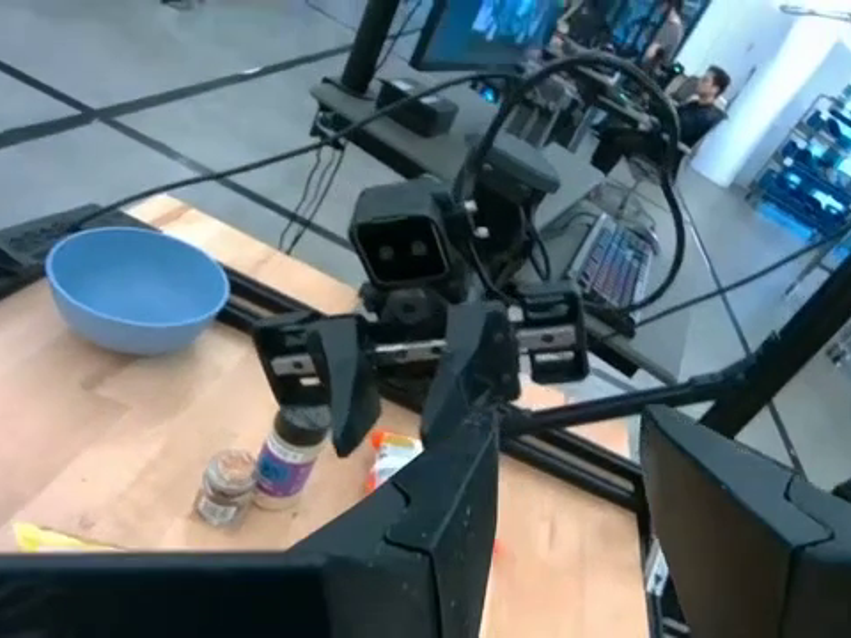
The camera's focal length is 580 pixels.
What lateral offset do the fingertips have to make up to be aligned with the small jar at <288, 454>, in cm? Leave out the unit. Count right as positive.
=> -19.4
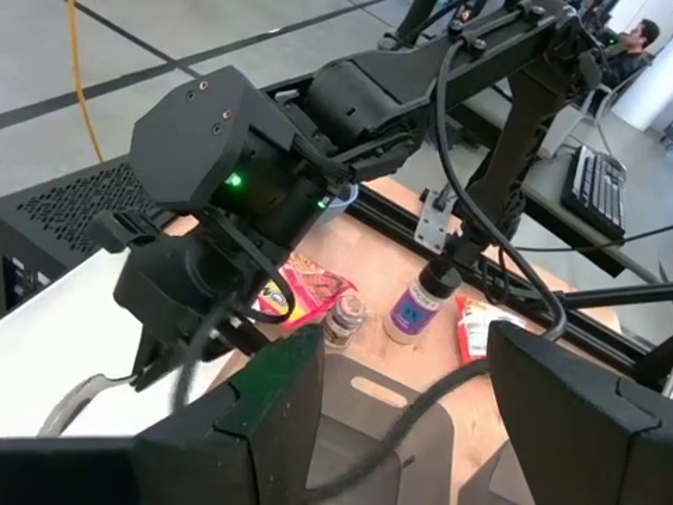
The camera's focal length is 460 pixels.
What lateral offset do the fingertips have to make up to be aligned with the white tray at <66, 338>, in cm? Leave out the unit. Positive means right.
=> -21.9
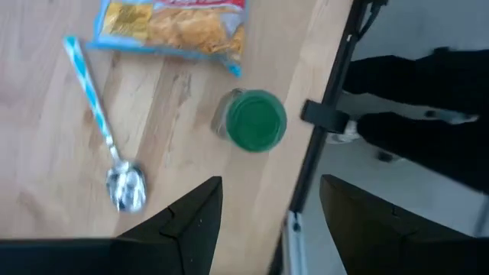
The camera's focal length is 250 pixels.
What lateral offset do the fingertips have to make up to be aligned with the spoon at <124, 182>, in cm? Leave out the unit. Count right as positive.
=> -13.1
